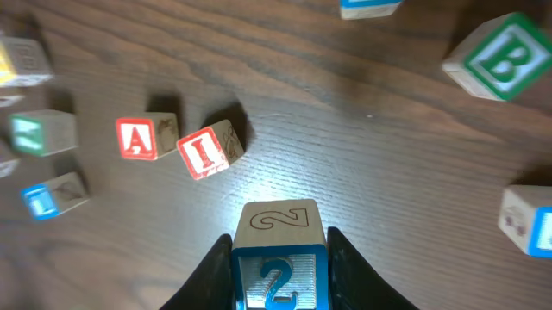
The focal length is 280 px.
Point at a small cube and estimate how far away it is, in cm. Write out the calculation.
Position in the image: (210, 149)
Opposite edges: (186, 162), (237, 137)
Size in pixels = √((237 - 186)² + (162 - 137)²) = 57 px
Actual size ≈ 3.9 cm
Distance = focal length × actual size / size in pixels = 280 × 3.9 / 57 = 19.2 cm
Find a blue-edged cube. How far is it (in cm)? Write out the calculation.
Position in the image: (526, 211)
Opposite edges: (525, 185), (525, 252)
Size in pixels = 252 - 185 = 67 px
Actual size ≈ 3.9 cm
Distance = focal length × actual size / size in pixels = 280 × 3.9 / 67 = 16.3 cm
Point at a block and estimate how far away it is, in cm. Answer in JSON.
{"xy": [501, 58], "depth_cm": 13.0}
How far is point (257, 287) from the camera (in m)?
0.09
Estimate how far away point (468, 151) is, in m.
0.17
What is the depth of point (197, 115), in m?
0.21
